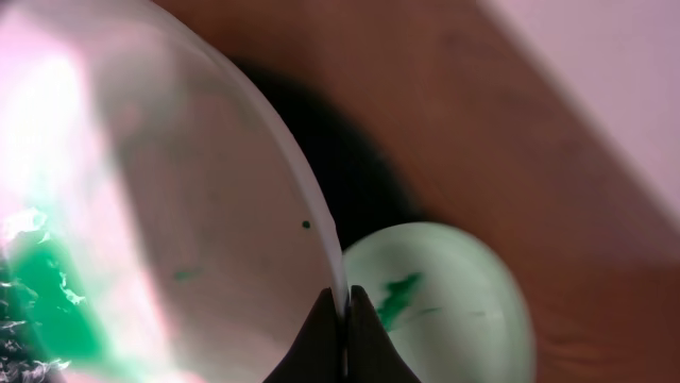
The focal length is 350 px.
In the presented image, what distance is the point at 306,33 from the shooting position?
28.9 cm

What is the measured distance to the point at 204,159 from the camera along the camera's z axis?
0.13 metres

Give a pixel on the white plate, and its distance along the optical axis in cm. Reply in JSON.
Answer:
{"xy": [159, 192], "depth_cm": 14.1}

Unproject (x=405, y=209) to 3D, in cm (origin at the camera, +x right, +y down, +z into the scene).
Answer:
(6.1, 1.7, 30.6)

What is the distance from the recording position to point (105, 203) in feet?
0.48

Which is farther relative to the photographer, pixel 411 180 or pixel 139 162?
pixel 411 180

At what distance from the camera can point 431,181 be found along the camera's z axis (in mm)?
340

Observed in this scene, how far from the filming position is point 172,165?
13.7 centimetres

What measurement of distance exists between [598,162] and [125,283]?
2.150ft

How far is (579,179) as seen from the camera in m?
0.51

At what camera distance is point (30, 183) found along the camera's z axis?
0.476 feet

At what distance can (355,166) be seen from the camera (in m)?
0.28

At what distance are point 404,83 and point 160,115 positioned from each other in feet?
0.85

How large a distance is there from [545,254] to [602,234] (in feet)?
0.55

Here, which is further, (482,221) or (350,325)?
(482,221)

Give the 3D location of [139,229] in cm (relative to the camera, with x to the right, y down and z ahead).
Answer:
(-8.4, 1.7, 14.6)

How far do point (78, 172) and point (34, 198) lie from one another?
22 mm

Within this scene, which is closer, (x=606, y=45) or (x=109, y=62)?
(x=109, y=62)
